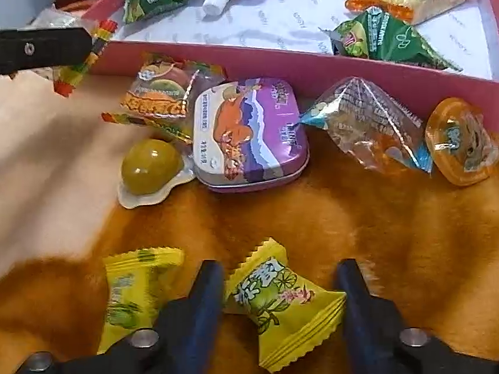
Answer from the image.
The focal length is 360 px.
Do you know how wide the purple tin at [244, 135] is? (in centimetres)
4.8 cm
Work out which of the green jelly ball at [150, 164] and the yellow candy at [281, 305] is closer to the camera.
the yellow candy
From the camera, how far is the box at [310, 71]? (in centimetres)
16.0 cm
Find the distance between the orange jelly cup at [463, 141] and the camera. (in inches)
5.3 in
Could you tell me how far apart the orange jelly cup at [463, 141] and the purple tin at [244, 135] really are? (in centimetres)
9.1 cm
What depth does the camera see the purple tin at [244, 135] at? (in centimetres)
14.8 cm
